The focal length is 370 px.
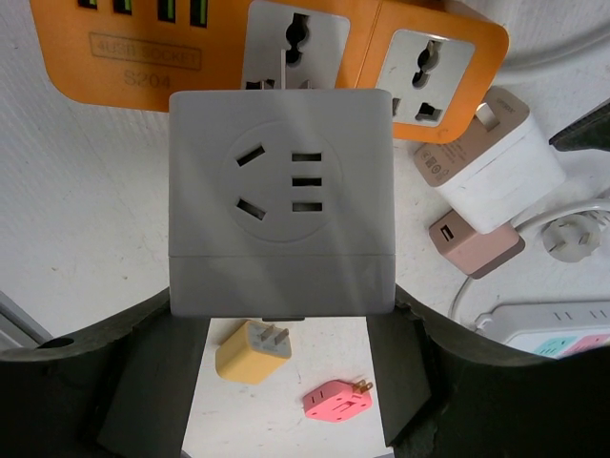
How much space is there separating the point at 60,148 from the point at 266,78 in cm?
10.4

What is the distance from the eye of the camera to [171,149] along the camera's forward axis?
97mm

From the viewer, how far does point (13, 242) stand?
197 mm

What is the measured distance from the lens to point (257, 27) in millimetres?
120

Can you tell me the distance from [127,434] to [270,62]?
0.12 m

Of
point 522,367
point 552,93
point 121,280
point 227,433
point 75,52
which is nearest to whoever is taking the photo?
point 522,367

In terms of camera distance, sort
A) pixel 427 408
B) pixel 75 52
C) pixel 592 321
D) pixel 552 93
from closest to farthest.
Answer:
pixel 427 408 → pixel 75 52 → pixel 552 93 → pixel 592 321

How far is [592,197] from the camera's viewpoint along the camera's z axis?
0.25 metres

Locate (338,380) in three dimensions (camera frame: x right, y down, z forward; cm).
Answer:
(3.4, 14.9, 38.3)

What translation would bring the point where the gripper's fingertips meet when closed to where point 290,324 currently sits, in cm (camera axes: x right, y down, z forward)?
(-0.6, 5.5, 14.7)

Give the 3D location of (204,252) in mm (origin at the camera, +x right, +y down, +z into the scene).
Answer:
(-26, 4, 95)

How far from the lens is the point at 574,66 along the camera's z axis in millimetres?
182

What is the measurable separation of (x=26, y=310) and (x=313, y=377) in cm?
24.6

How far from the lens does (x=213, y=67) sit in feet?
0.41

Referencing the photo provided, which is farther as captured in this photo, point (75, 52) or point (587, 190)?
point (587, 190)

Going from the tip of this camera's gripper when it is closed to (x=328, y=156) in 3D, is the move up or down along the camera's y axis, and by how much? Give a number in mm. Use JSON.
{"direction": "up", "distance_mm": 37}

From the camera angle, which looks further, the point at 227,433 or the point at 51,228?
the point at 227,433

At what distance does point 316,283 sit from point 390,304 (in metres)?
0.02

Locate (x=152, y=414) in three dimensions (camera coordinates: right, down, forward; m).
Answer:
(-0.037, 0.044, 0.090)

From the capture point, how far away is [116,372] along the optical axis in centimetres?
7.3

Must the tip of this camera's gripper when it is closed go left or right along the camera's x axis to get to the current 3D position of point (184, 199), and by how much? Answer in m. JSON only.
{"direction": "left", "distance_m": 0.025}

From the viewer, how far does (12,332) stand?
25.3cm

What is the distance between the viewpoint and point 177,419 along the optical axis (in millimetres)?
108

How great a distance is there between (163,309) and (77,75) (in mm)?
85

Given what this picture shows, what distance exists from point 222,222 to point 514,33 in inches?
6.33

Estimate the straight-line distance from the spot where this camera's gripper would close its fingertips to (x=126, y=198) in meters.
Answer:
0.10
